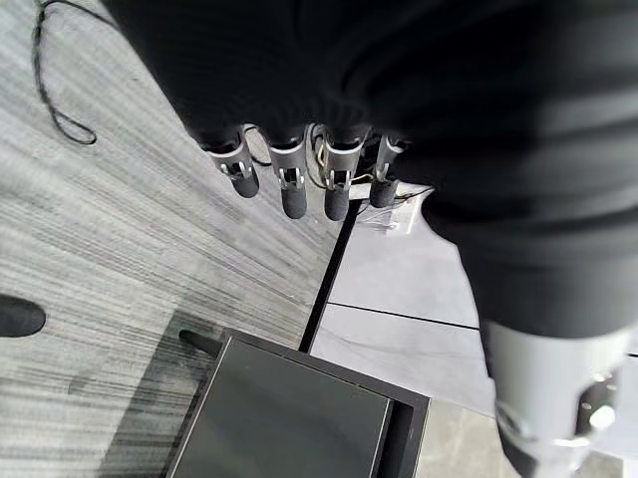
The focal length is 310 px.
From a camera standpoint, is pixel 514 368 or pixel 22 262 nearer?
pixel 514 368

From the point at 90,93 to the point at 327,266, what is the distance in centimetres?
81.2

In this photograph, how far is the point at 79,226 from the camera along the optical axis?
60.5 cm

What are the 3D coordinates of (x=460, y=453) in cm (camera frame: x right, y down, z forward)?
(13.2, 19.5, 30.9)

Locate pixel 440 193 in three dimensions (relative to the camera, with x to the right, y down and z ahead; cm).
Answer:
(2.3, -1.2, 6.2)

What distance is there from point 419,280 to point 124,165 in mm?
768

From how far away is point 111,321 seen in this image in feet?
2.189

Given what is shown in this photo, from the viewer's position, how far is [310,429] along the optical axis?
1.308 ft

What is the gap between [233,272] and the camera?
2.881ft

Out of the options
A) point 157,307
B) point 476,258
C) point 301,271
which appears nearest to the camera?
point 476,258

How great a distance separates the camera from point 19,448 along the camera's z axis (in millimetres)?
570

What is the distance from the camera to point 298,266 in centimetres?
106.3

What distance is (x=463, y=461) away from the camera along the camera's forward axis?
1.001 ft

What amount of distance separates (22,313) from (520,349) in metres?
0.755

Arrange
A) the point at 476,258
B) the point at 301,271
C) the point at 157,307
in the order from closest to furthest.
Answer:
the point at 476,258 → the point at 157,307 → the point at 301,271

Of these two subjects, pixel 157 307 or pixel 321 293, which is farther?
pixel 321 293

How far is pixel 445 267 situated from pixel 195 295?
0.671 meters

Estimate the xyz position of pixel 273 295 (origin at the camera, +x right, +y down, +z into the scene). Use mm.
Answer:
(-167, 126, 1002)

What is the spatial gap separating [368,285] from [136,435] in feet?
2.306

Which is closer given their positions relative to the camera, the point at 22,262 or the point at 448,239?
the point at 448,239

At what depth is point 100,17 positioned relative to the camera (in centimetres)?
58.6

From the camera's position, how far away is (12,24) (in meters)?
0.498

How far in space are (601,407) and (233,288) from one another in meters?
0.875
